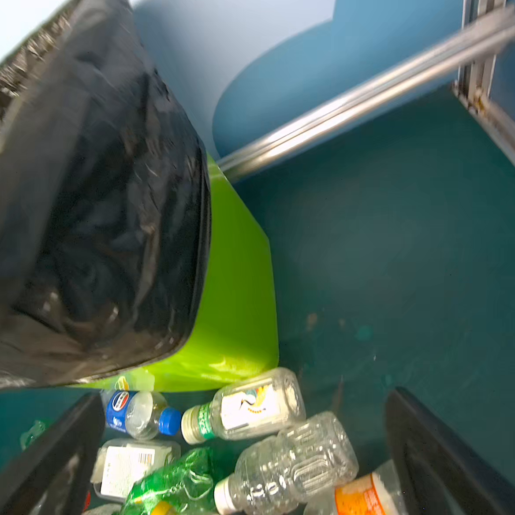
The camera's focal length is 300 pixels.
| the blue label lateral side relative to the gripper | Left. |
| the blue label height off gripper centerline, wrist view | 32.5 centimeters down. |
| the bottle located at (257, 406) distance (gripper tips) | 28.2 centimeters. |
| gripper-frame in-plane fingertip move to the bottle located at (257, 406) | 3.1 centimeters right / 22.9 centimeters down. |
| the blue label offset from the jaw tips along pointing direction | 22.5 centimeters. |
